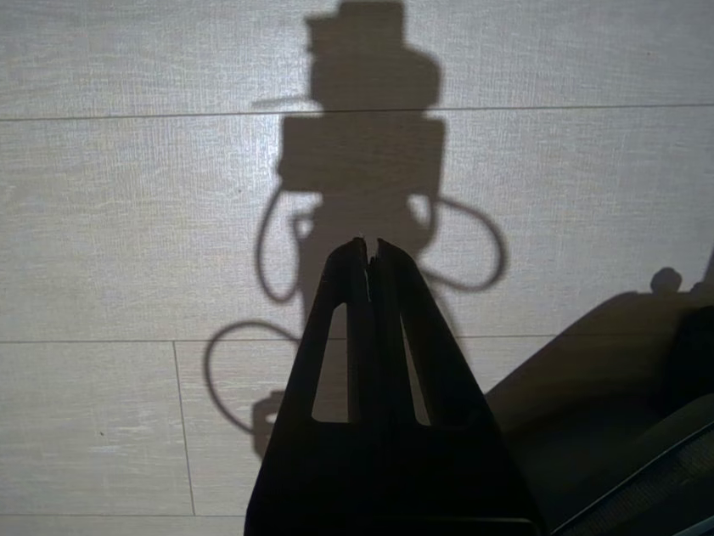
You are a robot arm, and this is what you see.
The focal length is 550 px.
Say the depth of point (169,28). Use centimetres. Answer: ~42.2 centimetres
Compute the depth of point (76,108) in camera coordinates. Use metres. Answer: ~0.434 metres
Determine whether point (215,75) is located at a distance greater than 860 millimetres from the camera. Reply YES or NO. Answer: NO
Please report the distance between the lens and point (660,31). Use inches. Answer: ~17.4 inches
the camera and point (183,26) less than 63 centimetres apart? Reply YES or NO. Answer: YES
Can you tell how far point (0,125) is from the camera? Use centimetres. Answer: ~43.5 centimetres
